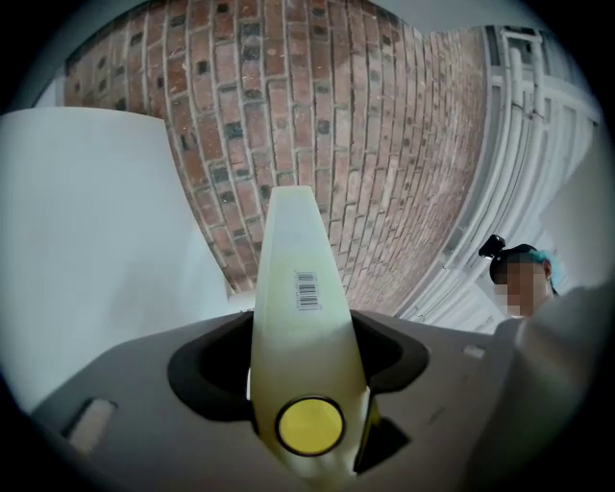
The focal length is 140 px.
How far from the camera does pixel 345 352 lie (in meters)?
0.064

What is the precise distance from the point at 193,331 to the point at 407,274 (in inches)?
57.24

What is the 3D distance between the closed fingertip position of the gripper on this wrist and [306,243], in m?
0.054

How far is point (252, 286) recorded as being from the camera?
609 millimetres

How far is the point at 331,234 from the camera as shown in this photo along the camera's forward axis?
0.565m

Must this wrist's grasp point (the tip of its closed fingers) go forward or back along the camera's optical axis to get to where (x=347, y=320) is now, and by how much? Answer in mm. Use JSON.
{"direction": "back", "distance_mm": 33}

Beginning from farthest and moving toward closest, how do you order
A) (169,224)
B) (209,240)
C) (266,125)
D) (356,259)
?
1. (356,259)
2. (209,240)
3. (266,125)
4. (169,224)

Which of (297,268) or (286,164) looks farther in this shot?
(286,164)

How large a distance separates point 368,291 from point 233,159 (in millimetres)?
1124

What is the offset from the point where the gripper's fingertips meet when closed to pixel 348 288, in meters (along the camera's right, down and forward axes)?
(0.269, 0.230, 0.771)

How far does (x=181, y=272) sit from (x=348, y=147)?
55.7 cm

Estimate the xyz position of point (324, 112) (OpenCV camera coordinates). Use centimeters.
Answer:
(5.2, -35.1, 30.8)

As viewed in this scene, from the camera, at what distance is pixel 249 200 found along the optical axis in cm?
39.5

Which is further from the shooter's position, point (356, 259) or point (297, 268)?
point (356, 259)

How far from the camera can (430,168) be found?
511mm

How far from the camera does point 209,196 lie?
0.350 m

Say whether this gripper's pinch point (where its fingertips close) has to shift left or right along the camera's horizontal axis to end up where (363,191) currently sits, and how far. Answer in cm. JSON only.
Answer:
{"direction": "right", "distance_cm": 20.6}

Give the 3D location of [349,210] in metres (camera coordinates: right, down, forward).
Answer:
(0.166, -0.125, 0.521)

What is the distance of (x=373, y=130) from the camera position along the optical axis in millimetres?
365

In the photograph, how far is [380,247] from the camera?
724 mm

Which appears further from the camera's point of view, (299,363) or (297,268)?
(297,268)

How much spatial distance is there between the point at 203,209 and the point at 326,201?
1.257 ft

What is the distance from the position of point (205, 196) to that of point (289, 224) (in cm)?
36.3

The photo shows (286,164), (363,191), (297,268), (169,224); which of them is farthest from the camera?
(363,191)

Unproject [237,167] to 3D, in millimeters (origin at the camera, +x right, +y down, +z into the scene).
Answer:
(-174, -200, 334)

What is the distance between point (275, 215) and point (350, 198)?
0.430 m

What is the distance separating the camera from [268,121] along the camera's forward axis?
29.0 centimetres
